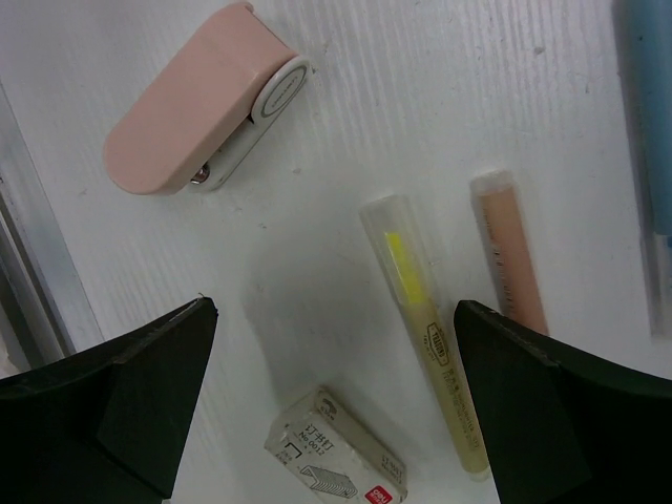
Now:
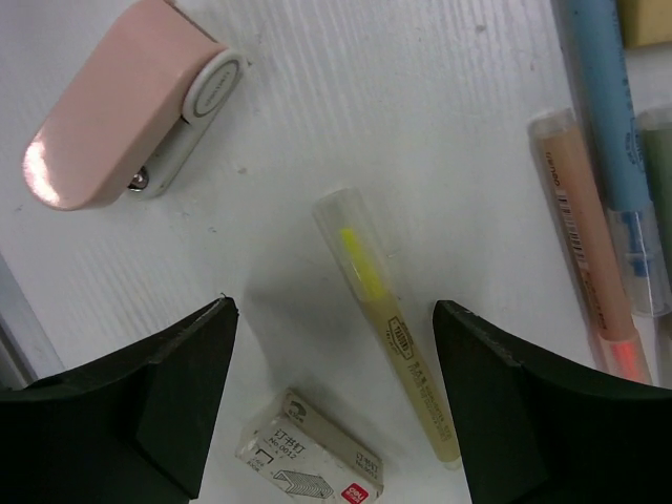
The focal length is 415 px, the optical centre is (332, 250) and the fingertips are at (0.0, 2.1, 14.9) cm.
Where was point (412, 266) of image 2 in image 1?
[454, 273]
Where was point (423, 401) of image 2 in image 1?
[455, 409]
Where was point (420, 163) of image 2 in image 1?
[470, 174]
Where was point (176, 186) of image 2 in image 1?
[233, 181]
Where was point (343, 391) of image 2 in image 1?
[374, 391]
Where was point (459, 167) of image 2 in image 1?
[507, 181]
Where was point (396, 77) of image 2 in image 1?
[453, 91]
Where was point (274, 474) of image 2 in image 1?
[301, 468]
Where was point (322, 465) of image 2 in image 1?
[349, 464]
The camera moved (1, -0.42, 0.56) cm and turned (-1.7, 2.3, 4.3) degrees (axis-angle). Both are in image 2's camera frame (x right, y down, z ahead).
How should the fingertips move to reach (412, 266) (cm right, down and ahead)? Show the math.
Same point in image 1: (454, 273)
Lens distortion: small
Without the rotation = (454, 273) rotated by (1.7, -2.3, -4.3) degrees = (437, 252)
Shift in x = 437 - 412 = 25 px
Pixels from centre = 437 - 332 = 105 px
Depth = (focal length * move right - pixels from centre * move ahead) / shift = (415 * 1 - 105 * 0.56) / 25 = (415 - 58.8) / 25 = 356.2 / 25 = 14.2 cm
Right of the camera = (x - centre x) * depth / focal length = (412 - 332) * 14.2 / 415 = 2.7 cm
Down from the camera = (y - centre y) * depth / focal length = (266 - 250) * 14.2 / 415 = 0.5 cm
From the fingertips = (right, down, depth) - fingertips = (2.7, 0.5, 14.2) - (0.0, 2.1, 14.9) = (2.7, -1.6, -0.7) cm
Would the fingertips close on that exact spot? maybe
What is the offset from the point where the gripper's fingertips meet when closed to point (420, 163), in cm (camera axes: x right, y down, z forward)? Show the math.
Same point in image 1: (470, 174)
Lens distortion: small
Without the rotation = (470, 174) rotated by (1.7, -2.3, -4.3) degrees = (446, 153)
Shift in x = 446 - 420 = 26 px
Pixels from centre = 446 - 332 = 114 px
Depth = (focal length * move right - pixels from centre * move ahead) / shift = (415 * 1 - 114 * 0.56) / 26 = (415 - 63.84) / 26 = 351.16 / 26 = 13.5 cm
Right of the camera = (x - centre x) * depth / focal length = (420 - 332) * 13.5 / 415 = 2.9 cm
Down from the camera = (y - centre y) * depth / focal length = (163 - 250) * 13.5 / 415 = -2.8 cm
From the fingertips = (right, down, depth) - fingertips = (2.9, -2.8, 13.5) - (0.0, 2.1, 14.9) = (2.9, -4.9, -1.4) cm
Would the fingertips close on that exact spot? no
